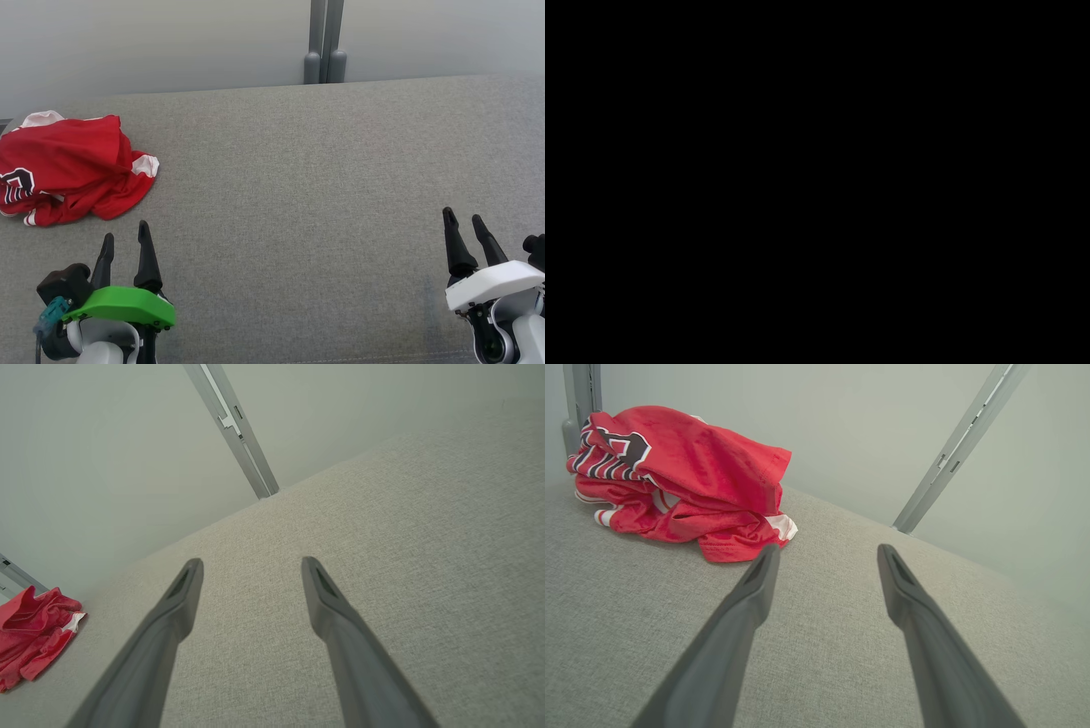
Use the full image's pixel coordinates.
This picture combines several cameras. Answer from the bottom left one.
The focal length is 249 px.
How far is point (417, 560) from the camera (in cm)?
21.9
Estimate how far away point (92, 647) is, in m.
0.371
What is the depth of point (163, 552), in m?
0.517
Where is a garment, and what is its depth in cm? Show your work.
Location: (18, 637)
Edge pixels: (3, 604), (46, 669)
Span in pixels = √((46 - 3)² + (669 - 604)²) = 78 px
Real span ≈ 12.9 cm
Distance = focal length · real span / span in pixels = 249 · 12.9 / 78 = 41.2 cm
